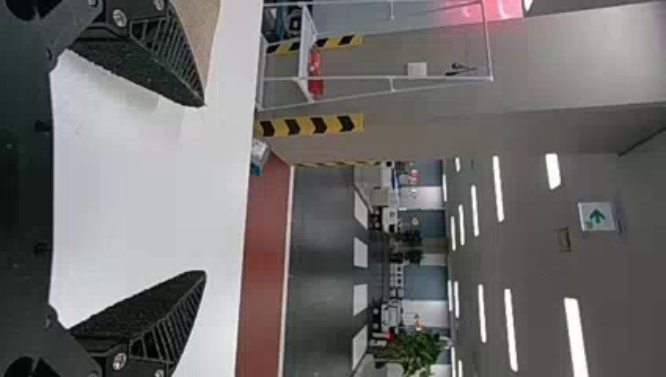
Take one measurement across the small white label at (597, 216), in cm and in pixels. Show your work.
True size ~ 20.9 cm
Edge pixels: (596, 203), (598, 230)
Size in the image = sqrt((598 - 596)**2 + (230 - 203)**2) = 27 px
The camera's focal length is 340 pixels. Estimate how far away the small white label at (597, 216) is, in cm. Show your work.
Depth = focal length * true size / size in the image = 340 * 20.9 / 27 = 263.2 cm
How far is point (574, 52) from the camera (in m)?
2.073
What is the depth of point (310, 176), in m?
3.964
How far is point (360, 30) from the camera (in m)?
2.467
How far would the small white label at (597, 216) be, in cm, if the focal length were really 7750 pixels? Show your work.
Depth = focal length * true size / size in the image = 7750 * 20.9 / 27 = 5999.1 cm
